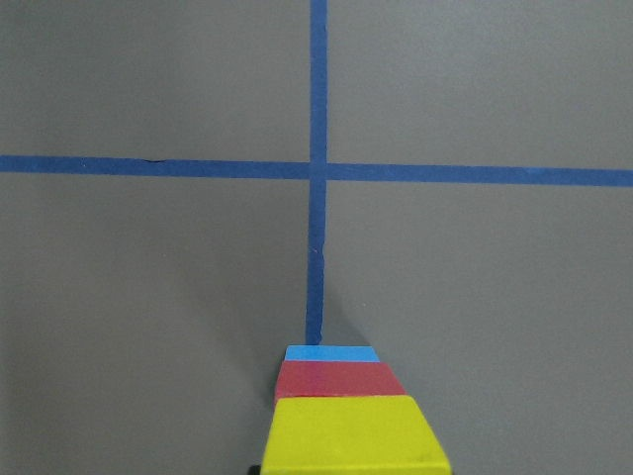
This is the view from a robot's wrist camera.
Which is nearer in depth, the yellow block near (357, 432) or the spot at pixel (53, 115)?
yellow block near (357, 432)
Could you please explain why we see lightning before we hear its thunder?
Light travels through air much faster than sound does.
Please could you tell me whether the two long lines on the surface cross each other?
Yes, they cross.
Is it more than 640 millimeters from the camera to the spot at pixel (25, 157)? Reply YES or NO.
NO
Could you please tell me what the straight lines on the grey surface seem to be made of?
They seem to be made of blue adhesive tape.
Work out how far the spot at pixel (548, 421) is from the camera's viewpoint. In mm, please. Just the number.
272
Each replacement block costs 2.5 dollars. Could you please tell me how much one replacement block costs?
2.5 dollars
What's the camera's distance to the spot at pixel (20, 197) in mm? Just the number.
268
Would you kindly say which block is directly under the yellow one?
The red block
